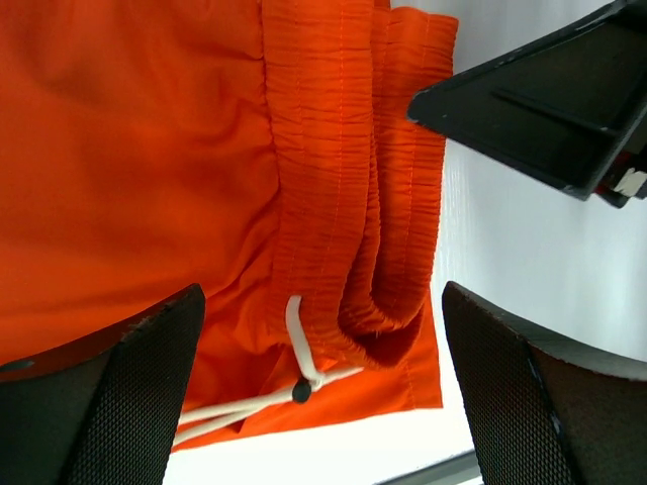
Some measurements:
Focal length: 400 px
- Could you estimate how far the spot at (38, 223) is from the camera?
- Approx. 18.0 centimeters.
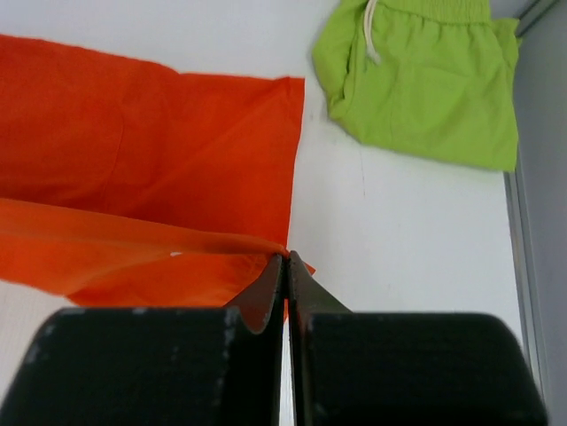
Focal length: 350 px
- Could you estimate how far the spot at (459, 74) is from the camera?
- Approx. 46.6 centimeters.
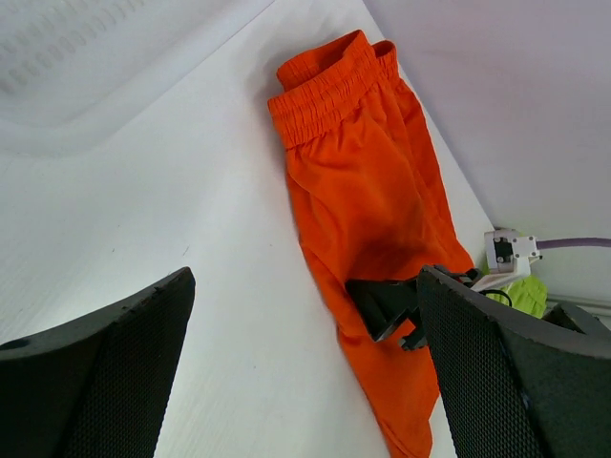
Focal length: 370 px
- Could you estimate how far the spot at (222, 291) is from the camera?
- Approx. 33.1 centimeters.
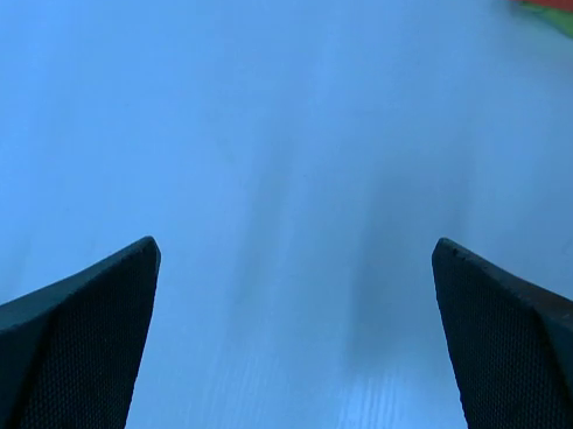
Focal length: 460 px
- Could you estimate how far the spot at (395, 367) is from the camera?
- Approx. 30.6 centimeters.
